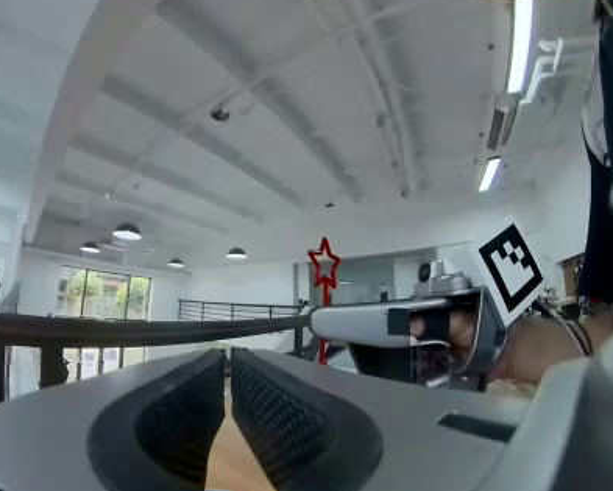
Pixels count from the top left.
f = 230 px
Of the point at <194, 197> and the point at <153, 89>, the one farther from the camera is the point at <194, 197>.
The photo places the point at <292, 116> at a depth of 3.4m.
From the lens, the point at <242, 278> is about 7.3m away.
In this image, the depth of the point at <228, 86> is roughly 2.6m.
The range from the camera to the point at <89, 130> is 2.6m.
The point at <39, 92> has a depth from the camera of 1.5m.
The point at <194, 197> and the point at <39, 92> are 4.1m apart.
